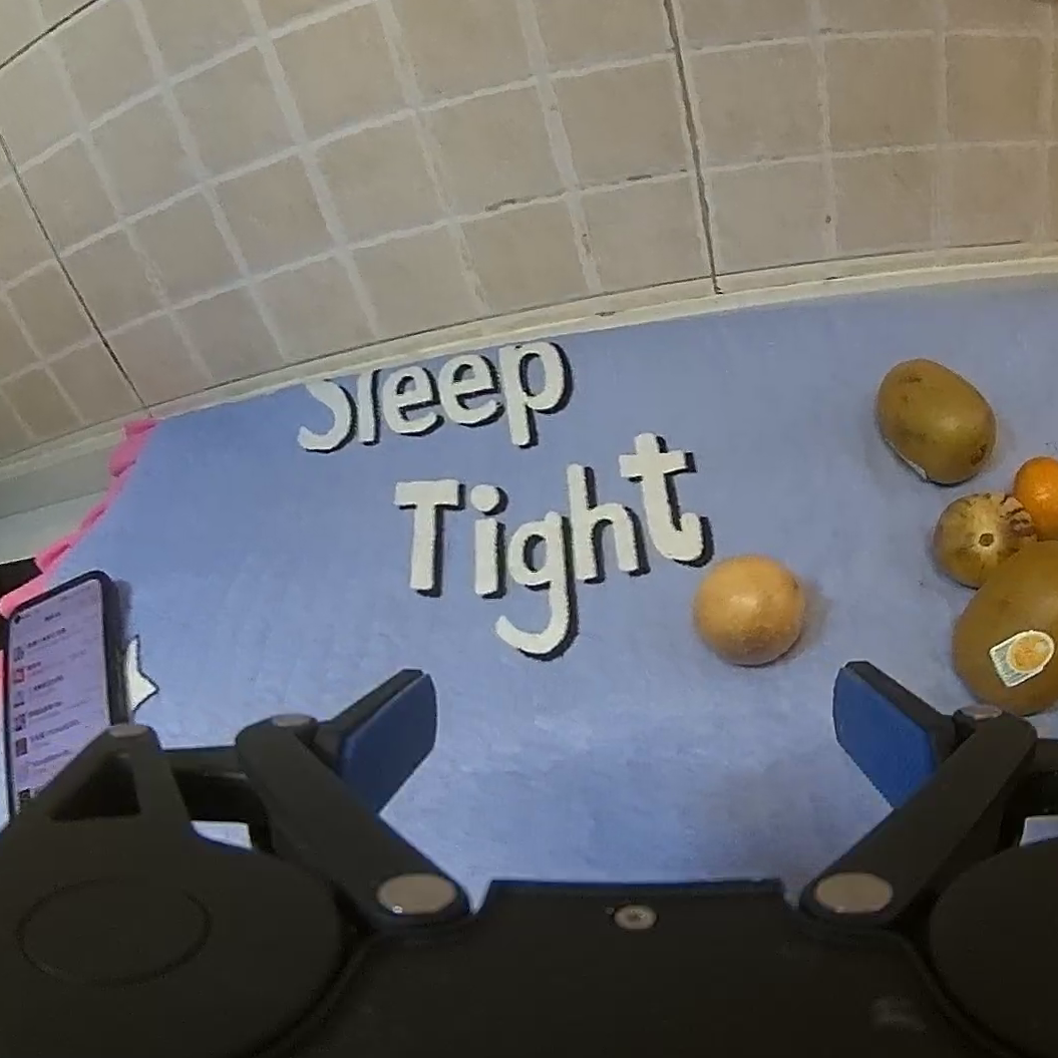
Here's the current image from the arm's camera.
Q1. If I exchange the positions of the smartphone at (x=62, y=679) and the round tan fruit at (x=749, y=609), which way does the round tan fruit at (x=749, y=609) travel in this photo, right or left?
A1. Left

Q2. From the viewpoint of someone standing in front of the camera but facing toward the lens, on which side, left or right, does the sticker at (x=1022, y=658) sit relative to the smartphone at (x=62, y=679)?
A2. Left

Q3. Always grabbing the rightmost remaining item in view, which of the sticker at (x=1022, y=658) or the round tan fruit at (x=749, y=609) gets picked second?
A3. The round tan fruit

